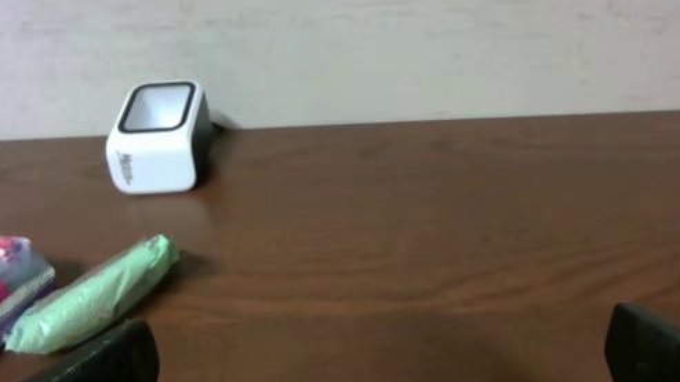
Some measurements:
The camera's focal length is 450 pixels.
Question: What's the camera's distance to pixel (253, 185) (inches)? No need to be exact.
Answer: Depth: 19 inches.

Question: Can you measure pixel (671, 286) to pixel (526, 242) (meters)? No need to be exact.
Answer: ~0.11 meters

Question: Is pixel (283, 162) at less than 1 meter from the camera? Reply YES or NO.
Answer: YES

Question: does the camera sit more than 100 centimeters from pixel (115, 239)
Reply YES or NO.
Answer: NO

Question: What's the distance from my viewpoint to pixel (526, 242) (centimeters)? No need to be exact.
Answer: About 37 centimeters.

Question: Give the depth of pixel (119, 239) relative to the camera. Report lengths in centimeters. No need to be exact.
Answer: Roughly 42 centimeters.

